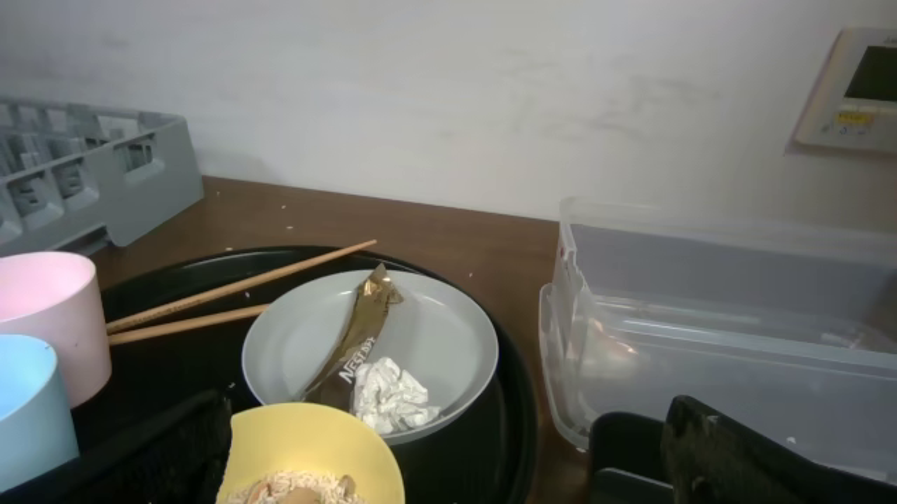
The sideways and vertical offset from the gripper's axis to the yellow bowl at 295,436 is 8 cm to the left and 12 cm down.
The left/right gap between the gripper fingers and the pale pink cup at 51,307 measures 22 cm to the left.
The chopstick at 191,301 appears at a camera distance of 38 cm.
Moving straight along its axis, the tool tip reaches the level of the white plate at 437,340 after 24 cm.
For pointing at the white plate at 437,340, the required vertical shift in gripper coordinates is down.
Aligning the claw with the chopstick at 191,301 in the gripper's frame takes 22 cm to the left and 13 cm down.
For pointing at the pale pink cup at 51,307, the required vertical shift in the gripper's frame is down.
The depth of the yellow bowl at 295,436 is 25 cm.
